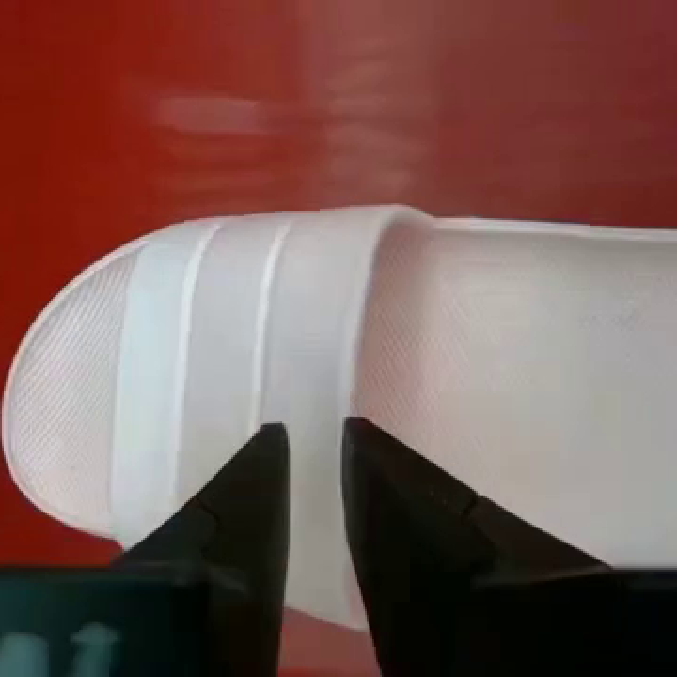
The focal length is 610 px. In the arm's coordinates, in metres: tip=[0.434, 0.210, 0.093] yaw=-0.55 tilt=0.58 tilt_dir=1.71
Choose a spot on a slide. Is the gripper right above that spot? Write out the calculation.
Slide: at (561, 395)
Where the gripper would land: (401, 429)
Offset right in the image ≈ 0.044 m
Offset up in the image ≈ 0.009 m
Image right, in the arm's axes = (cos(yaw), sin(yaw)) = (cos(-0.55), sin(-0.55)) = (0.853, -0.523)
Image up, in the arm's axes = (-sin(yaw), cos(yaw)) = (0.523, 0.853)
Move = offset right × image right + offset up × image up = 0.044 × (0.853, -0.523) + 0.009 × (0.523, 0.853) = (0.042, -0.015) m
New position = tip + move = (0.434, 0.210) + (0.042, -0.015) = (0.476, 0.195) m
Length of the move = √(0.042² + (-0.015)²) = 0.045 m
Lined up (within 0.02 m)? 0.045 ≥ 0.02, so no
